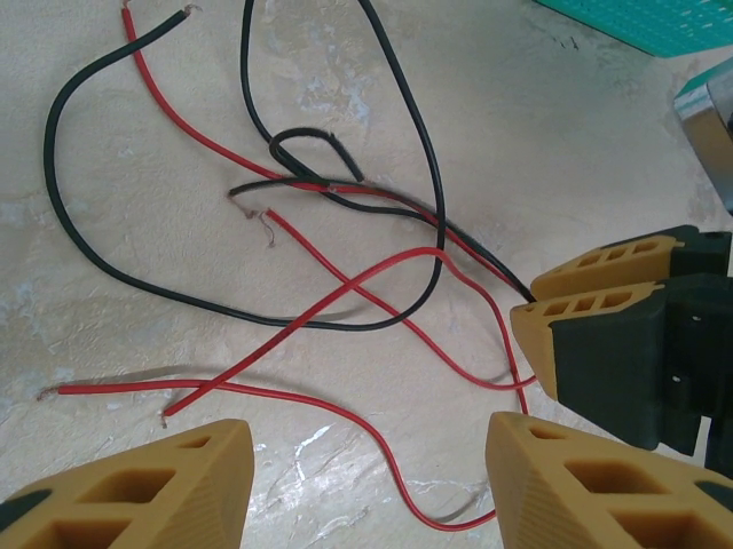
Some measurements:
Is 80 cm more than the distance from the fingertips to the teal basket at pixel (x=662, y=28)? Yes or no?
yes
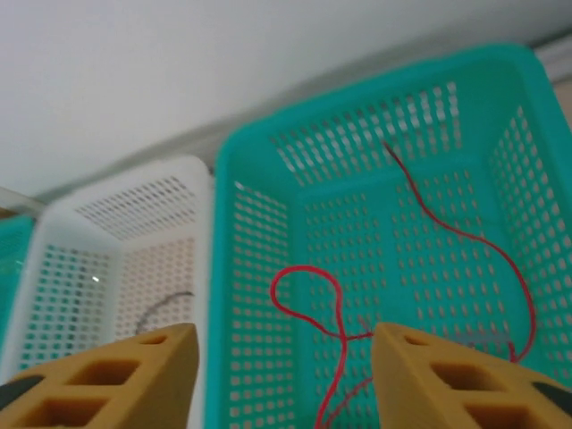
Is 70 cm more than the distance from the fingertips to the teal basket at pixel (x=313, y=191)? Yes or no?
yes
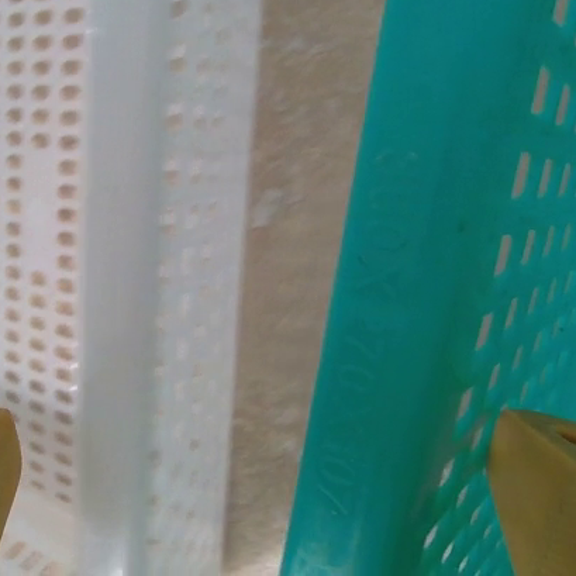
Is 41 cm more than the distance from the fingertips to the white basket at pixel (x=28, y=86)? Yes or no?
yes
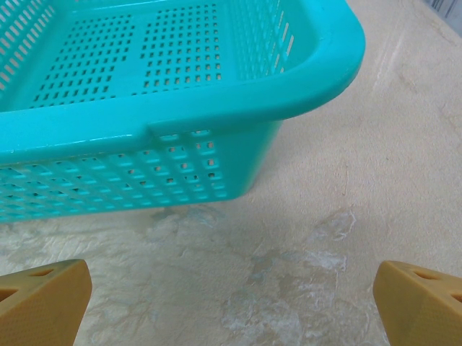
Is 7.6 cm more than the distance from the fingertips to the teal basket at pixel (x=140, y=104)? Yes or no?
yes
